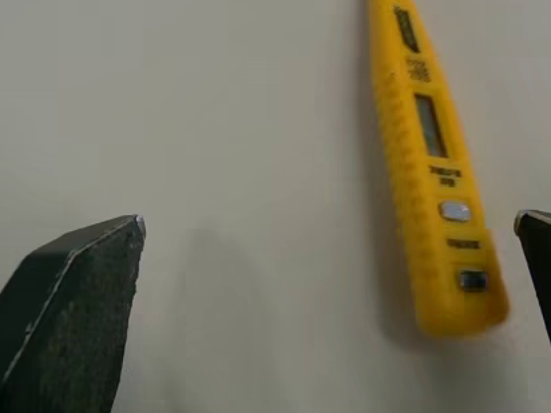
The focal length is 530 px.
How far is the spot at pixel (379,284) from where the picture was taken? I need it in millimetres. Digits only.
106
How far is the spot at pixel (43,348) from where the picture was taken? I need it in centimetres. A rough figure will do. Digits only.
6
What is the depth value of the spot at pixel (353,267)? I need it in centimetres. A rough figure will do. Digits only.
11
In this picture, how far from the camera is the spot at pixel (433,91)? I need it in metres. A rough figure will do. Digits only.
0.12
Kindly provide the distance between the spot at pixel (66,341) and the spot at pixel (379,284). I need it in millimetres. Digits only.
61
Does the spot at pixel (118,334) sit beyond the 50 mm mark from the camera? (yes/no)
Yes.
